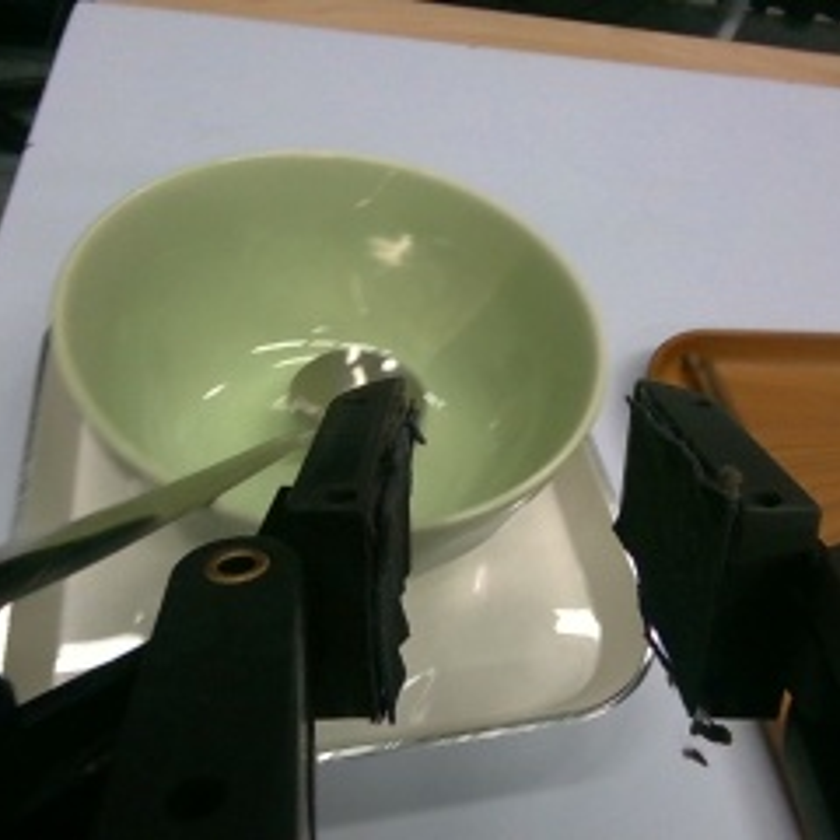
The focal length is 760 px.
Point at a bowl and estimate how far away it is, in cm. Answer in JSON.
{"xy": [274, 257], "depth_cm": 21.2}
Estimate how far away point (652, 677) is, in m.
0.199
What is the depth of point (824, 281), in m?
0.329
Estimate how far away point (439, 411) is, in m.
0.226
